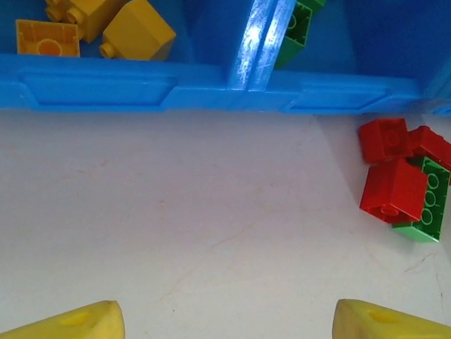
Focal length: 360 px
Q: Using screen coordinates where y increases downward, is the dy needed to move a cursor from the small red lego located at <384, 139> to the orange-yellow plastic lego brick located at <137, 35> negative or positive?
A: negative
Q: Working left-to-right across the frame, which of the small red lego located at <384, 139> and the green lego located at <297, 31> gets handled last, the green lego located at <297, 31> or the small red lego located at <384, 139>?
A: the small red lego
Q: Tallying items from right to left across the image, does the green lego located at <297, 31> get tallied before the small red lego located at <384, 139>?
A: no
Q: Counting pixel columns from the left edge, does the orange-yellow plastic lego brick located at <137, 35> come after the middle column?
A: no
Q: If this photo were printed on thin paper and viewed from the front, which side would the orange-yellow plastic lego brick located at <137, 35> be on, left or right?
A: left
